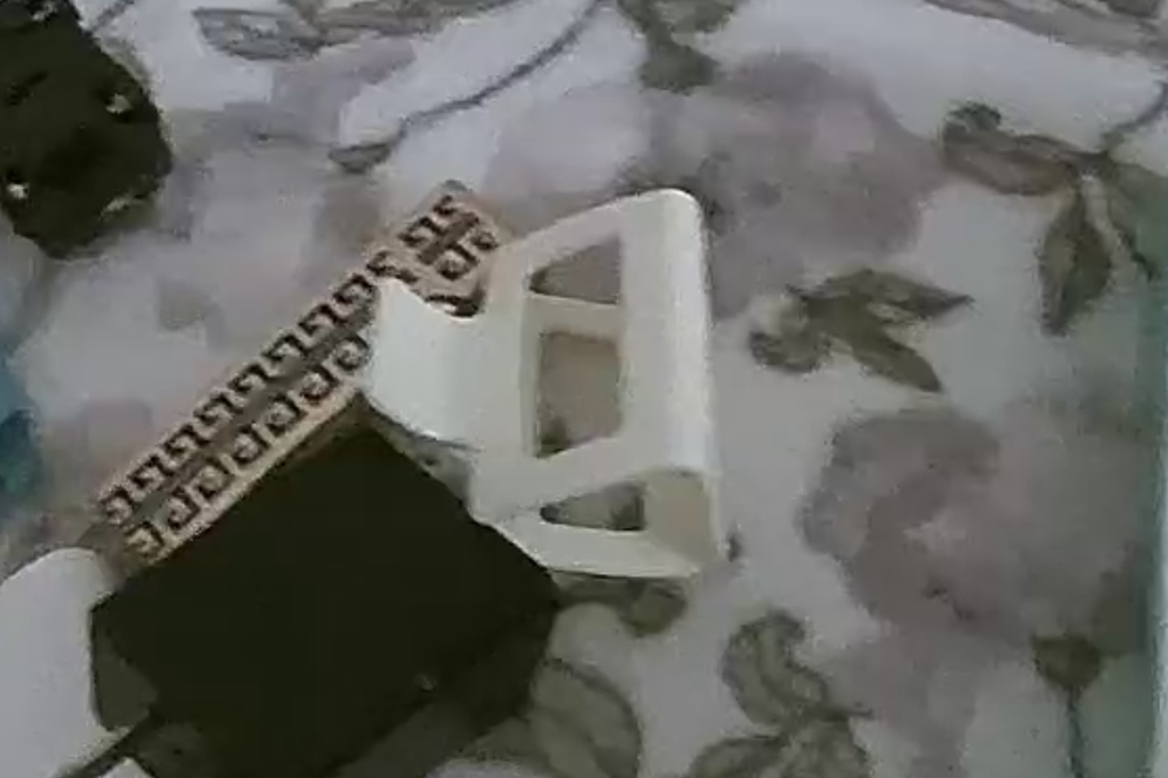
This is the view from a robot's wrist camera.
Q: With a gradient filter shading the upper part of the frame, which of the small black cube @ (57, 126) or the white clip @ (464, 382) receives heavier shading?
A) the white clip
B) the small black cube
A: B) the small black cube
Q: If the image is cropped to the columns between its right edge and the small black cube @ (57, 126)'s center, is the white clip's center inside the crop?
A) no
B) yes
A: B) yes
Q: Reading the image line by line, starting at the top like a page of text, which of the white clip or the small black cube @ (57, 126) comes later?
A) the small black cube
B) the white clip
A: B) the white clip
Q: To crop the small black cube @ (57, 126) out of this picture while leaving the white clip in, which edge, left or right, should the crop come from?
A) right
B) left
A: B) left
